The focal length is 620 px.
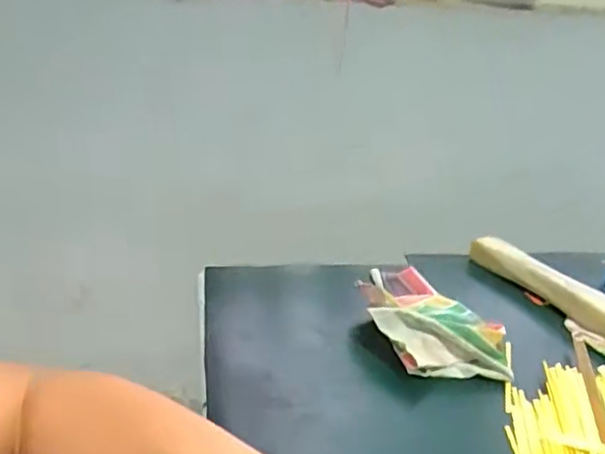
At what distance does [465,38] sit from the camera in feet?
3.714

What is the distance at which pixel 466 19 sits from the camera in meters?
1.089

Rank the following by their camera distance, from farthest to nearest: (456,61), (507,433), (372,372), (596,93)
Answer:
(596,93) → (456,61) → (372,372) → (507,433)

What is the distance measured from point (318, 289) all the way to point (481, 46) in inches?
27.93

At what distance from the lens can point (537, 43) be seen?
48.48 inches

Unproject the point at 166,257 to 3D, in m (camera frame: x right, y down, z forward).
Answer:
(-0.361, 0.080, 1.654)

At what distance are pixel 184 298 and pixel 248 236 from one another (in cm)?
24.3

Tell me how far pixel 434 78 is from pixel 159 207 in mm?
724

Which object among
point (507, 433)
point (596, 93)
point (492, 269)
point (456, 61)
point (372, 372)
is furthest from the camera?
point (596, 93)

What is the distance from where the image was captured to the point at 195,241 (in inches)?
63.39

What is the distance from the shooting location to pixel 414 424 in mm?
554

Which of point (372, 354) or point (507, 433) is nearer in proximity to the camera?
point (507, 433)

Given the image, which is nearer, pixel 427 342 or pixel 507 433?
pixel 507 433

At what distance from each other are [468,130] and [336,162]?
309 millimetres

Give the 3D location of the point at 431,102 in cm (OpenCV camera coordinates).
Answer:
(26.9, -25.9, 129.8)

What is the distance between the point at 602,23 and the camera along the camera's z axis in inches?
49.01

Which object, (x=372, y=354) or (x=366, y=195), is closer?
(x=372, y=354)

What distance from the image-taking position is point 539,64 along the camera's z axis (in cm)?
128.8

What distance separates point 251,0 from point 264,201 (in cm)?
62.3

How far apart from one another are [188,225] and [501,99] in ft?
2.624

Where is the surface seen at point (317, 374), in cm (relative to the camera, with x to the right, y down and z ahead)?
(1.5, 14.0, 59.3)

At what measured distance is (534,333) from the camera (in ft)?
2.256

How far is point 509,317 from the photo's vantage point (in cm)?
71.3
